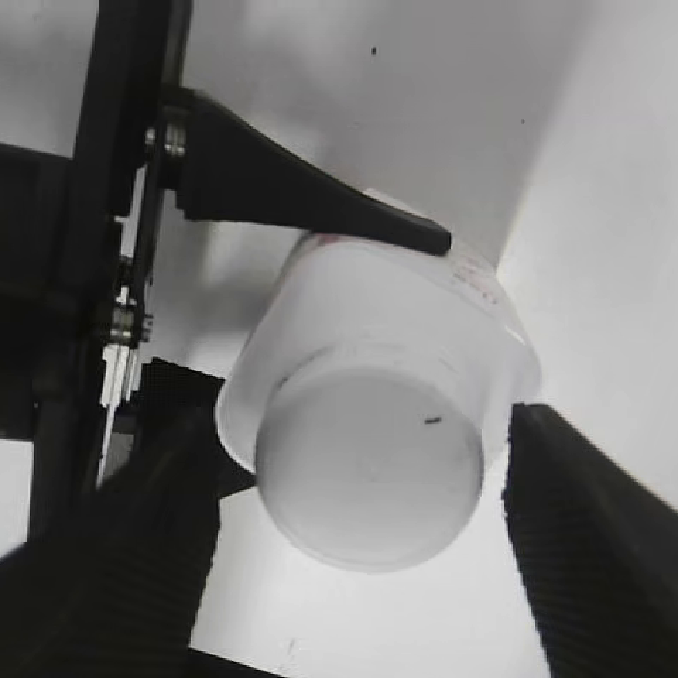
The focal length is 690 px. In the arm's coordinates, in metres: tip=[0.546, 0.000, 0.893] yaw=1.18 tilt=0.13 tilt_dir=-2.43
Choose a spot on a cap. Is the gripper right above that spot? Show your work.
Cap: at (370, 471)
Where the gripper would land: (364, 458)
Gap right in the image: about 0.003 m
Gap up in the image: about 0.003 m
Image right, in the arm's axes = (cos(yaw), sin(yaw)) = (cos(1.18), sin(1.18)) = (0.381, 0.925)
Image up, in the arm's axes = (-sin(yaw), cos(yaw)) = (-0.925, 0.381)
Move = gap right * image right + gap up * image up = 0.003 * (0.381, 0.925) + 0.003 * (-0.925, 0.381) = (-0.002, 0.004) m
Target = tip + move = (0.546, 0.000) + (-0.002, 0.004) = (0.544, 0.004) m
Distance to move = sqrt((-0.002)^2 + 0.004^2) = 0.004 m
Lined up (within 0.02 m)? 0.004 < 0.02, so yes
